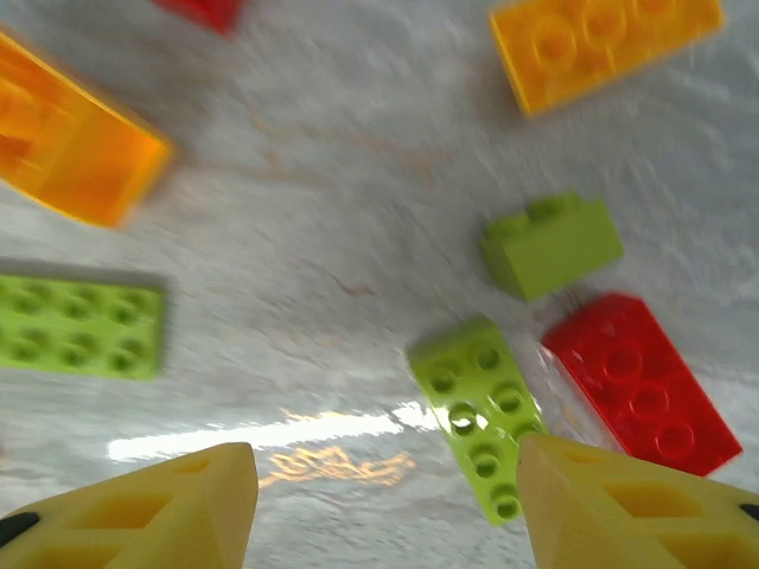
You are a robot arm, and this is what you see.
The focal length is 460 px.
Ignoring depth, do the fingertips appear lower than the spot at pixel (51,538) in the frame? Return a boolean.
False
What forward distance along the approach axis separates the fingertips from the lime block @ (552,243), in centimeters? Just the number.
5.5
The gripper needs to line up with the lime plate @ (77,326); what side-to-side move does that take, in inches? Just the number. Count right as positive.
-4.0
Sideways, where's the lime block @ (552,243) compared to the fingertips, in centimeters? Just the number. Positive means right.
4.8
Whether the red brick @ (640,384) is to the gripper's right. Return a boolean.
True
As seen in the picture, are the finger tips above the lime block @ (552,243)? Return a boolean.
False
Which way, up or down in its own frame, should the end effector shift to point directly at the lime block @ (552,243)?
up
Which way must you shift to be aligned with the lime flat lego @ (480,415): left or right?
right
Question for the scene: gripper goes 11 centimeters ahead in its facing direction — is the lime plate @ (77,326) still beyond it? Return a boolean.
False
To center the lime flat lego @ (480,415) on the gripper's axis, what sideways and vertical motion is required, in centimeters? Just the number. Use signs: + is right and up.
(3.1, -3.0)
